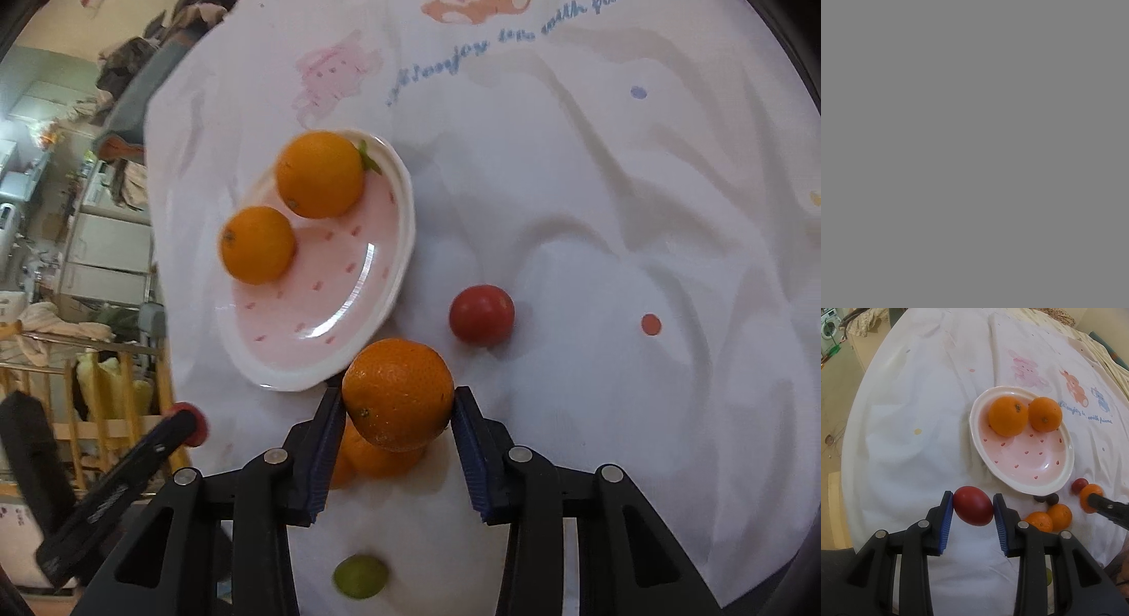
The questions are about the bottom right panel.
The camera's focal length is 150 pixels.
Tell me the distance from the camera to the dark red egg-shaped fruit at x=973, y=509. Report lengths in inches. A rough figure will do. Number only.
4
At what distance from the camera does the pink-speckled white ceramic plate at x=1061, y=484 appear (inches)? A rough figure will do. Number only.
8
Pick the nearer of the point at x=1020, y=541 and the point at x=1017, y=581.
point at x=1020, y=541
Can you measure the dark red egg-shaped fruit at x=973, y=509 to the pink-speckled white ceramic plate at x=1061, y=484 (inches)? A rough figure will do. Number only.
6
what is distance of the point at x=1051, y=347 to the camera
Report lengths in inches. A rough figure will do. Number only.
15
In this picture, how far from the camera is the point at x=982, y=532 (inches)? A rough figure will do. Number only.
7
